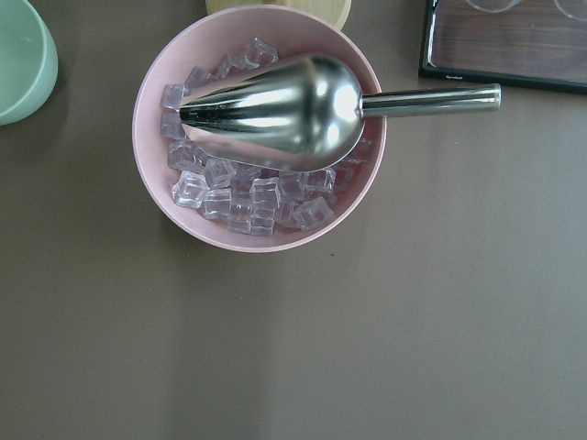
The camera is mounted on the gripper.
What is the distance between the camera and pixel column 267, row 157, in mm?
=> About 338 millimetres.
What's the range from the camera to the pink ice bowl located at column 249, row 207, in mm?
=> About 366 millimetres.
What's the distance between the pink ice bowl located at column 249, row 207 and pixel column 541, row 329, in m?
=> About 0.291 metres.
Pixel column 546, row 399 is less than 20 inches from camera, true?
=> Yes.
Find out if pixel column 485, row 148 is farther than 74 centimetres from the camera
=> No.
